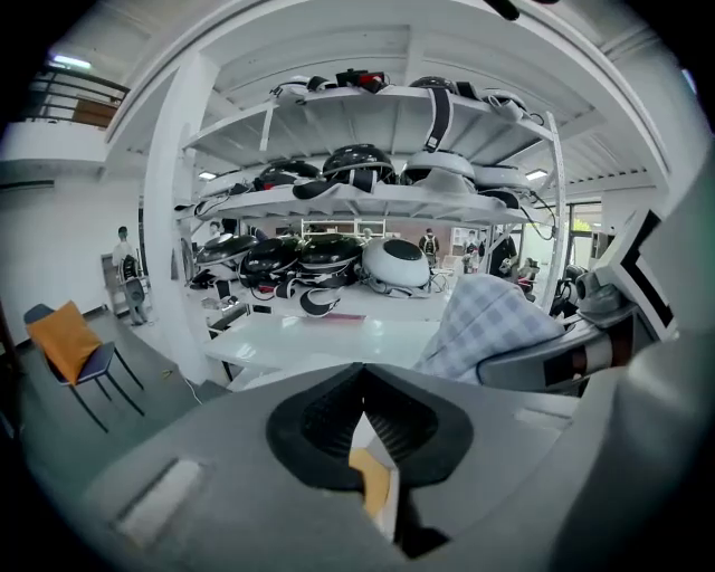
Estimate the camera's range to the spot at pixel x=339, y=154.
53.4 centimeters.

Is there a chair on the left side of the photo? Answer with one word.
Yes

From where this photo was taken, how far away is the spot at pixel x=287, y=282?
60.2 centimeters.

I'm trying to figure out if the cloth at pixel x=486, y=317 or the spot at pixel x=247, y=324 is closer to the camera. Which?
The cloth at pixel x=486, y=317.

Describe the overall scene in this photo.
A wide, round fisheye view shows a bright indoor workspace with white metal shelves holding rounded black and white devices with straps and cables. A chair with something orange draped on it stands to the left, and a checked cloth lies to the right. A few people are in the background, and part of a dark gripper fills the bottom of the view.

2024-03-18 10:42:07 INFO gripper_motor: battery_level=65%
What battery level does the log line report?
65%

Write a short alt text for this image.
Fisheye view of white shelves stacked with rounded black and white devices in a bright workspace.

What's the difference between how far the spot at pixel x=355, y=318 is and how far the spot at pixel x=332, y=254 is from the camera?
56.2 centimeters.

